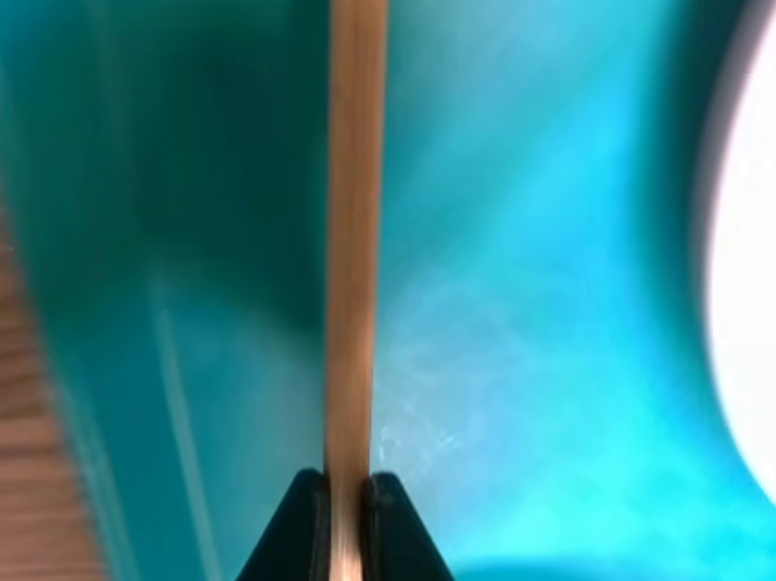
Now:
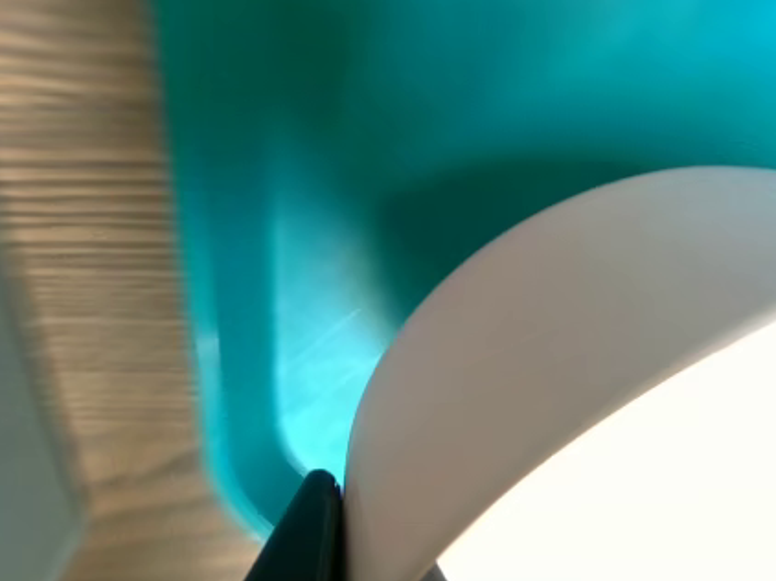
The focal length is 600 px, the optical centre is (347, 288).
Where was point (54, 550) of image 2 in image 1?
out of view
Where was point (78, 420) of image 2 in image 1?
out of view
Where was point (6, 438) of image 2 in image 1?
out of view
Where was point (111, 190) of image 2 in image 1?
out of view
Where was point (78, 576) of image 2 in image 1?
out of view
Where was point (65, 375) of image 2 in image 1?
out of view
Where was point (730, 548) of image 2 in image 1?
out of view
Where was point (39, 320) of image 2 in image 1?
out of view
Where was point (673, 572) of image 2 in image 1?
out of view
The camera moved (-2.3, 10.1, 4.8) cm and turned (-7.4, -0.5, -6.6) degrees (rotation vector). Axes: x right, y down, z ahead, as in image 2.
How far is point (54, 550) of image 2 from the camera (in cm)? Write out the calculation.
Same point in image 1: out of view, so can't triangulate
Depth ≈ 16.5 cm
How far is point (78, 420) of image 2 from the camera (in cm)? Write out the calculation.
Same point in image 1: out of view, so can't triangulate
Depth ≈ 16.1 cm
